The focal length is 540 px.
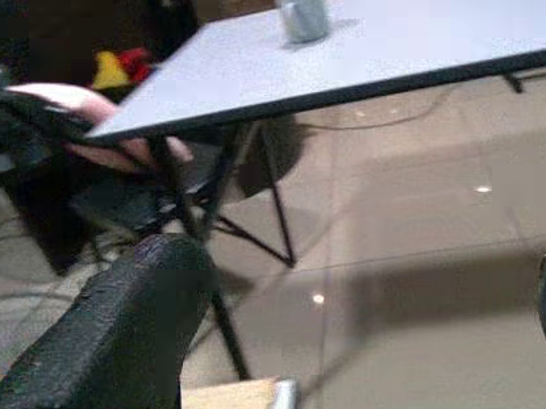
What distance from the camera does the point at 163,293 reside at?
0.08 m

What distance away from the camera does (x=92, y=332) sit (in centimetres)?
6.8

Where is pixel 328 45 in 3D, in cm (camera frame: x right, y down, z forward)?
(8.4, -23.8, 81.1)

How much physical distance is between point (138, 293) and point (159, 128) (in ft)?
2.18

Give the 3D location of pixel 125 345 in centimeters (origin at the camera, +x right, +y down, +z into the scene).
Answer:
(-1.8, 1.8, 7.0)

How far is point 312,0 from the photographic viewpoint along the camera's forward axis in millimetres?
846

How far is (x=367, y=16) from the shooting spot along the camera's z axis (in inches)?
35.09

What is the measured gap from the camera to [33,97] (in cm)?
103.8

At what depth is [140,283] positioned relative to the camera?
3.14 inches

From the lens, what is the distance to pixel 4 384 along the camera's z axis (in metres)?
0.06

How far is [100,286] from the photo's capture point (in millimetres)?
78

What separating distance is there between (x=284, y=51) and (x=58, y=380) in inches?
32.39

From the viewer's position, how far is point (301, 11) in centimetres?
85.0

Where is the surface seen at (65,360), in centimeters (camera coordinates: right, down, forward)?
(-2.4, 1.8, 6.4)
